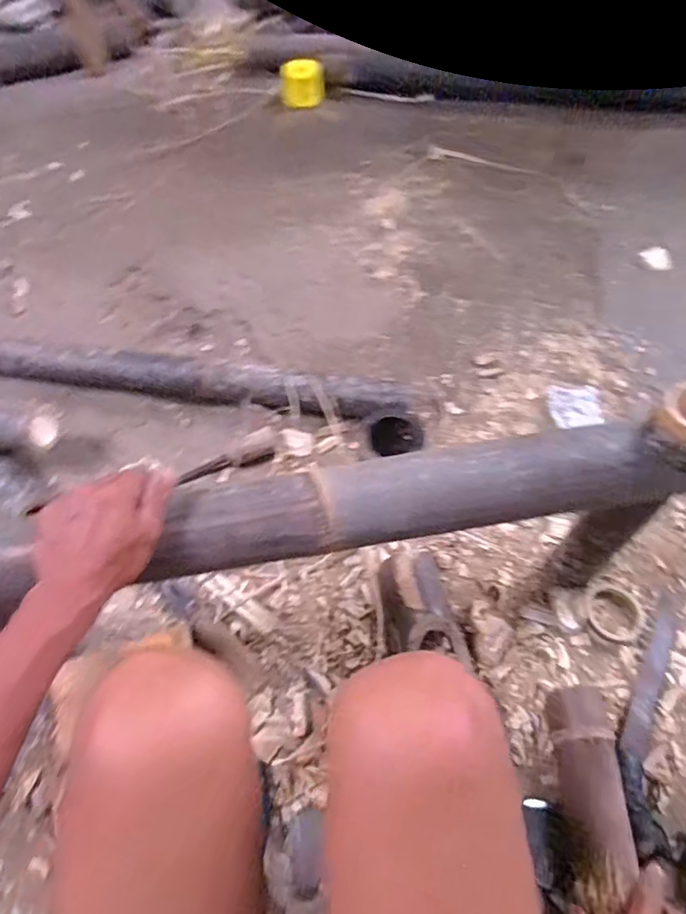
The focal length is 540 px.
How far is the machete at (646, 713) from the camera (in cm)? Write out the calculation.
Endpoints: (661, 598), (656, 858)
Real size ≈ 33.1 cm
Size in pixels = √((661 − 656)² + (858 − 598)²) = 260 px
Depth = focal length × real size / size in pixels = 540 × 33.1 / 260 = 68.7 cm
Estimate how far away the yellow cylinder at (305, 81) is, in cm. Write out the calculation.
Endpoints: (302, 58), (302, 109)
Real size ≈ 12.9 cm
Size in pixels = 109 − 58 = 51 px
Depth = focal length × real size / size in pixels = 540 × 12.9 / 51 = 136.6 cm
